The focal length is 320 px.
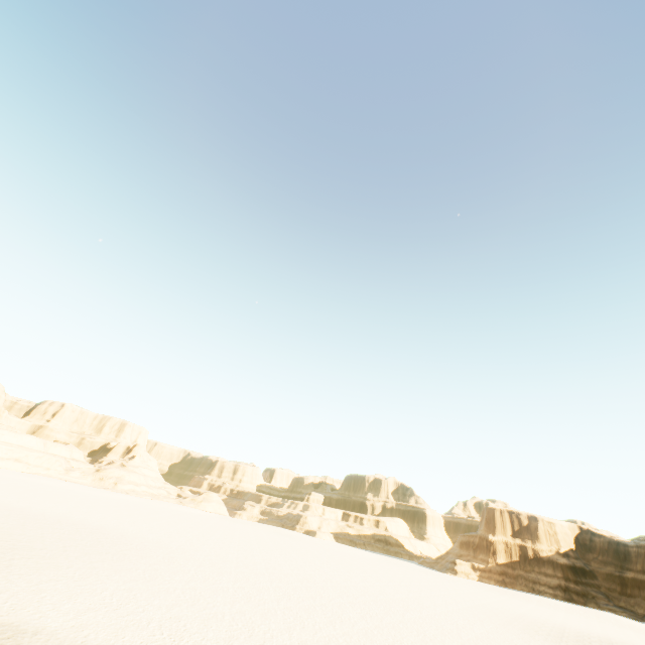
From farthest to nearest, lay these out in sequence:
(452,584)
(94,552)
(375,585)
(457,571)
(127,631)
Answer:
(457,571) > (452,584) > (375,585) > (94,552) > (127,631)

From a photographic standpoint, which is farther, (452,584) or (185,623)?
(452,584)

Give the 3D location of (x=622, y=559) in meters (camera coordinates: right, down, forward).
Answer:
(59.91, 47.42, 64.44)

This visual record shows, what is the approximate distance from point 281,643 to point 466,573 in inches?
2897

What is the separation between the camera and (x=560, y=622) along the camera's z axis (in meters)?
37.5

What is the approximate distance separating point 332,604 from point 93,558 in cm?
1472

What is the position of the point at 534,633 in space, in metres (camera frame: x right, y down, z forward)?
(17.77, 26.04, 27.02)

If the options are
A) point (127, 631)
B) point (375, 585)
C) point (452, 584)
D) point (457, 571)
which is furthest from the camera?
point (457, 571)

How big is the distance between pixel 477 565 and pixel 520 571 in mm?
8038

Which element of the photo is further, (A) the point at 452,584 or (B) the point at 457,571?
(B) the point at 457,571

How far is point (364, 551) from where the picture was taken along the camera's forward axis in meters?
74.9

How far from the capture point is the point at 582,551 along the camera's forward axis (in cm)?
6862

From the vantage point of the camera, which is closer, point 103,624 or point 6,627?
point 6,627

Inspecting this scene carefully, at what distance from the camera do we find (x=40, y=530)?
22.4m

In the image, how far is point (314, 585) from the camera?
2577 centimetres

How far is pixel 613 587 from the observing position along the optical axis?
62156mm

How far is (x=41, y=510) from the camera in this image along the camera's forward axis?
30.9 metres

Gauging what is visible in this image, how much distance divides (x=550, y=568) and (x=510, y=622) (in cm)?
4968

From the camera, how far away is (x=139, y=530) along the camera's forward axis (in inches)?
1281

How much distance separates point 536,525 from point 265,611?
7929 centimetres

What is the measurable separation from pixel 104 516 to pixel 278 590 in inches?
1070

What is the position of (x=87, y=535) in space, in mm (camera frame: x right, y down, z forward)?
(-17741, 16069, 24312)

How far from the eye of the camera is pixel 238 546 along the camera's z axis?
37.7 m
